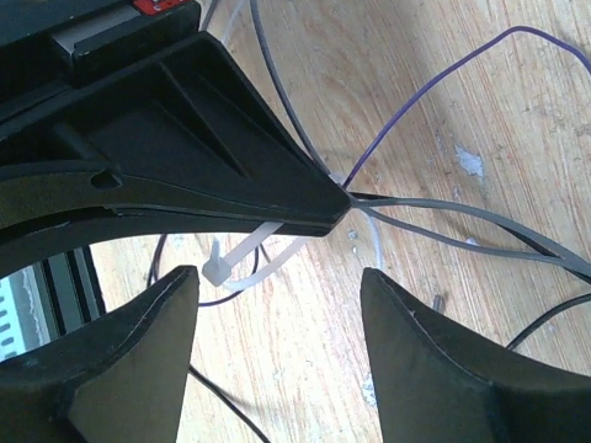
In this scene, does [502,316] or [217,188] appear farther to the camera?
[502,316]

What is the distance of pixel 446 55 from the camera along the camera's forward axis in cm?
21.3

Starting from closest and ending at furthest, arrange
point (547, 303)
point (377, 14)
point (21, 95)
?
point (21, 95)
point (547, 303)
point (377, 14)

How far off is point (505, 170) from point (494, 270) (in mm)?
42

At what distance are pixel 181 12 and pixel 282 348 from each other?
172 millimetres

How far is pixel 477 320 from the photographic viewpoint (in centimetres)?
20.9

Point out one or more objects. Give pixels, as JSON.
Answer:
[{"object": "zip tie", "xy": [254, 252]}]

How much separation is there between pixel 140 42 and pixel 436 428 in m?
0.13

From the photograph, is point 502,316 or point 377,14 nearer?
point 502,316

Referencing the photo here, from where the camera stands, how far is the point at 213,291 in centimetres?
27.8

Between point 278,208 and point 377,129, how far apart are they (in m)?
0.09

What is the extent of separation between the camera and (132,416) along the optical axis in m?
0.09

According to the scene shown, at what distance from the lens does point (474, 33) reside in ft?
0.68

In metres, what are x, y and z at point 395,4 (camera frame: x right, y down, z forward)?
(0.047, -0.101, 0.223)

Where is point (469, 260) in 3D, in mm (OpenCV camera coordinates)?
(76, 17, 210)

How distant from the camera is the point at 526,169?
19.8 cm

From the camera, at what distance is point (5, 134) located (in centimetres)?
12.5

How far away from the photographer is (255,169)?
162 millimetres
